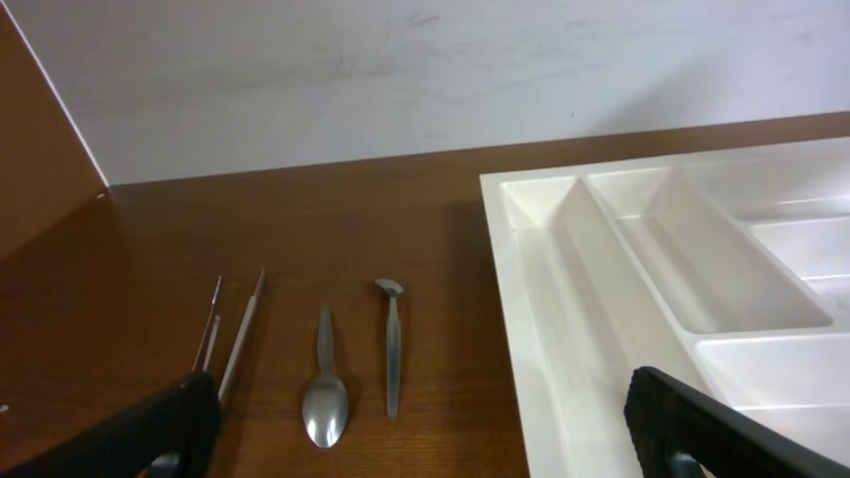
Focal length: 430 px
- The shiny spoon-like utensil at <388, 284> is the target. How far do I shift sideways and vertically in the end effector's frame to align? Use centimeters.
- Shift 3.3 cm to the left and 12.7 cm down.
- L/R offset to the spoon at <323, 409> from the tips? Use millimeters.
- Estimate: 62 mm to the left.
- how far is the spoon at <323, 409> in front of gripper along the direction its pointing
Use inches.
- About 4.6 in, forward only.
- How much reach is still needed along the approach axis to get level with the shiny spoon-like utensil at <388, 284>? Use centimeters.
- Still 24.7 cm.
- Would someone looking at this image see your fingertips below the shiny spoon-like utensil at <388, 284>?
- Yes.
